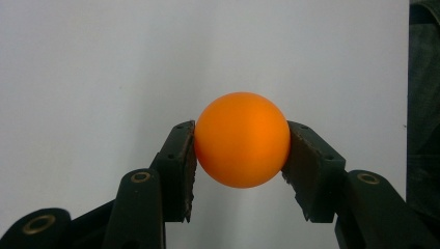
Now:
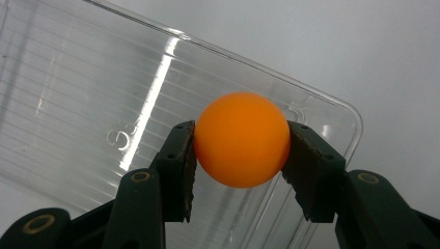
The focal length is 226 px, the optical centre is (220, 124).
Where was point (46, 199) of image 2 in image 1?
out of view
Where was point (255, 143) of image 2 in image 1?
moved
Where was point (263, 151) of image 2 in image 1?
moved
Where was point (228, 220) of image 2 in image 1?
out of view
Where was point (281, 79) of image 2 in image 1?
out of view
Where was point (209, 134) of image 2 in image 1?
moved
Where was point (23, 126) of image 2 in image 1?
out of view
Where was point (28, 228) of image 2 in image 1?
on the gripper
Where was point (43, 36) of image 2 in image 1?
out of view
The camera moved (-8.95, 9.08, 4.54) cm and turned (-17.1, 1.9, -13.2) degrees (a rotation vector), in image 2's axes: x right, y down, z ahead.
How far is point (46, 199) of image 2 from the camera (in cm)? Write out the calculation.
Same point in image 1: out of view, so can't triangulate
Estimated depth ≈ 20.0 cm
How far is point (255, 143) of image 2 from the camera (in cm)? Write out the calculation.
Same point in image 1: it moved, so can't triangulate
Estimated depth ≈ 7.4 cm
